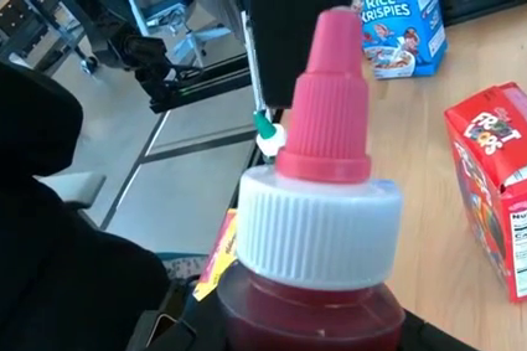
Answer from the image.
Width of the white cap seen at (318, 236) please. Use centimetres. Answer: 1.5 cm.
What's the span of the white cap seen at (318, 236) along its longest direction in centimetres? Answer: 2.4 cm.
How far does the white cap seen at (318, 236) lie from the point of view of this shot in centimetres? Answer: 5.6 cm.
